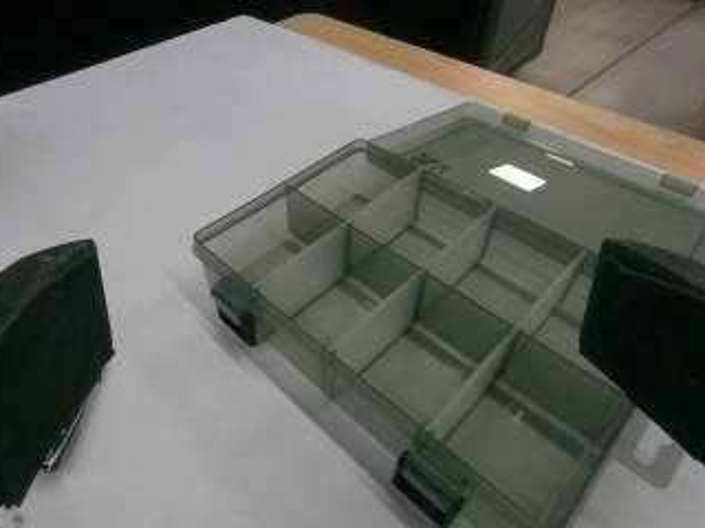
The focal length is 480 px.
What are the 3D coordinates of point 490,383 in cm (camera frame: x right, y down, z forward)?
(6.2, 5.5, 22.4)

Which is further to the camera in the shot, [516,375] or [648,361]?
[516,375]

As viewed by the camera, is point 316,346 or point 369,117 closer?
point 316,346

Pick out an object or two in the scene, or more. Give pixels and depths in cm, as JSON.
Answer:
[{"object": "box", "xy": [417, 298], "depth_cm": 23.6}]

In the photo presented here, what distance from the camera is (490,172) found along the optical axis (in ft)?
1.137

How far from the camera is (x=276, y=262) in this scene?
27.8 centimetres

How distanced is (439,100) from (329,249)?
23.3 centimetres

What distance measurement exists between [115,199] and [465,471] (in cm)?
28.2

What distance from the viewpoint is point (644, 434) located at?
0.601 feet

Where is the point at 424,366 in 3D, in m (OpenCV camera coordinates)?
(0.034, 0.050, 0.236)

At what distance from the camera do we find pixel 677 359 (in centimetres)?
7.6

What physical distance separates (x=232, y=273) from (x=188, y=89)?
290mm

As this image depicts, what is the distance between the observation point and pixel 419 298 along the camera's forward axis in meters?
0.236

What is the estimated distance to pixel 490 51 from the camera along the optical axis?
5.099ft

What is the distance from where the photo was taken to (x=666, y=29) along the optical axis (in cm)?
239.7

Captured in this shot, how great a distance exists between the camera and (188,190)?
0.328m

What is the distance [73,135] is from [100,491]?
305mm

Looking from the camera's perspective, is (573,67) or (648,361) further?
(573,67)
